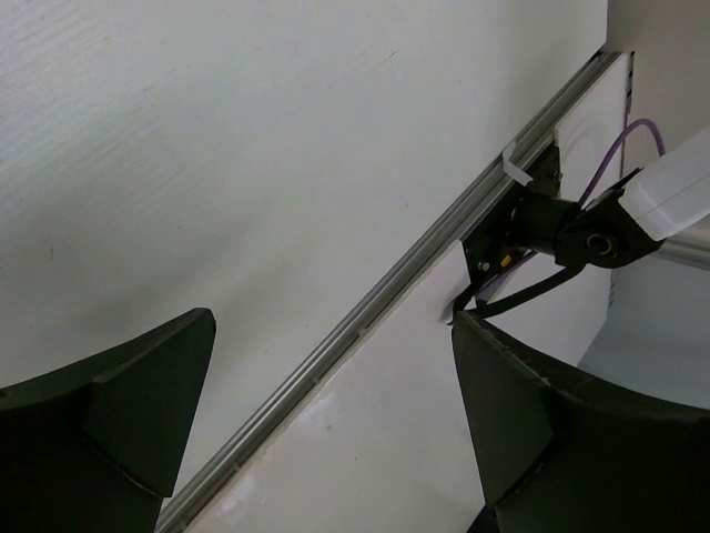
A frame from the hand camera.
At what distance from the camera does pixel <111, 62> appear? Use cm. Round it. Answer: Pixel <111, 62> sits about 20 cm away.
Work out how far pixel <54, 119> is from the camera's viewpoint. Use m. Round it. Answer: Roughly 0.19 m.
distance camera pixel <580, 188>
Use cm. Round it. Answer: I'd say 61 cm.
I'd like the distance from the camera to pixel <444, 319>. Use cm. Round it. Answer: I'd say 46 cm.
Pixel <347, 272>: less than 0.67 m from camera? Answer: Yep
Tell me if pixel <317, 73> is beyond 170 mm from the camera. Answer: Yep
